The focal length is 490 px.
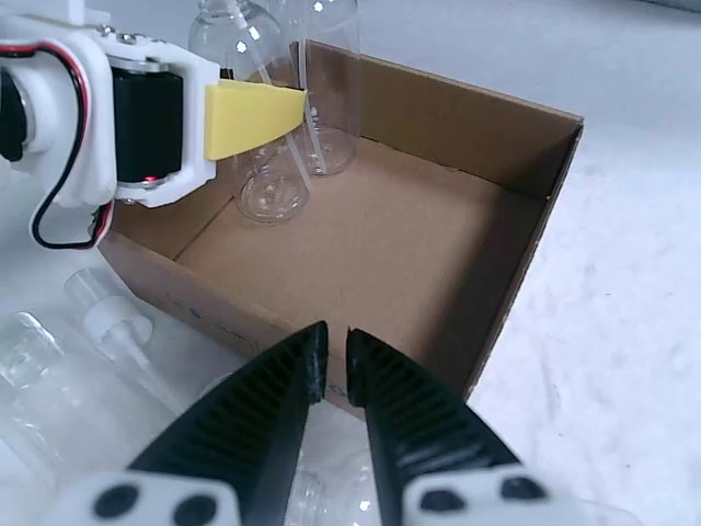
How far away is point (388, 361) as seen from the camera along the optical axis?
4.78 inches

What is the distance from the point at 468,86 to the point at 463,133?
0.086 feet

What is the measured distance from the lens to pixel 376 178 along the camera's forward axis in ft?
0.903

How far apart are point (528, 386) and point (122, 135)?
0.581ft

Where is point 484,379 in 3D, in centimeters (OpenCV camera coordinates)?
(5.2, 4.9, 21.0)

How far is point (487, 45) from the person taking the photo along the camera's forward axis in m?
0.347

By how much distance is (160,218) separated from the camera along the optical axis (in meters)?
0.233

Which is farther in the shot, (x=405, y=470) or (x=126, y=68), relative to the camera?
(x=126, y=68)

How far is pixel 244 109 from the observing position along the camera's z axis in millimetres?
169

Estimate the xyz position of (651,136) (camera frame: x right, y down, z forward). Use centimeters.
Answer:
(17.2, -7.5, 29.3)

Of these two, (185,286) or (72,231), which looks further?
(72,231)

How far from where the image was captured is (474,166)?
0.874ft

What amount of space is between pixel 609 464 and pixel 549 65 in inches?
10.09

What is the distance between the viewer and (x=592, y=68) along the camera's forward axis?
0.331 meters

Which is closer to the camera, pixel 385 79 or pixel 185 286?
pixel 185 286

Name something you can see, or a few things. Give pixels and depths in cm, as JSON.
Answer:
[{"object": "box", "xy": [460, 121], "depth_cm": 24.7}, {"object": "standing bottle", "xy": [329, 88], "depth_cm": 25.4}]

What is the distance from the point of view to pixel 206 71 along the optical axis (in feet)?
0.493

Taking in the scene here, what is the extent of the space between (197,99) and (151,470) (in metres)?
0.111
